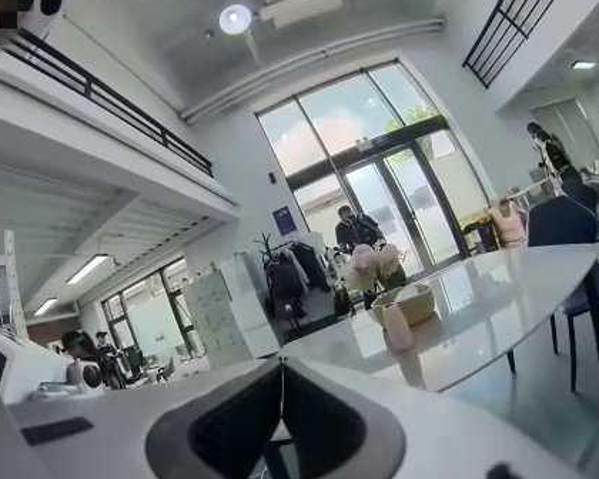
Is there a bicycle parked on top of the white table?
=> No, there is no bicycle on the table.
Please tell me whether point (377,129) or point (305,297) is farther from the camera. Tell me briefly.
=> Point (377,129), by depth.
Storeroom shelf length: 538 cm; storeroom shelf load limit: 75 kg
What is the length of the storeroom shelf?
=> 538 cm
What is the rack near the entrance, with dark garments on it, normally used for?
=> Hanging up coats and clothes
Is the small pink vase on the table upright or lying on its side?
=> Upright
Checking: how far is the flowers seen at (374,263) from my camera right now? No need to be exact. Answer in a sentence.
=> The depth is 54 cm.
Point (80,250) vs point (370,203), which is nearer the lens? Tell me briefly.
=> Should be point (80,250).
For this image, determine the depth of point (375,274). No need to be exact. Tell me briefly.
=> Estimated at 56 cm.
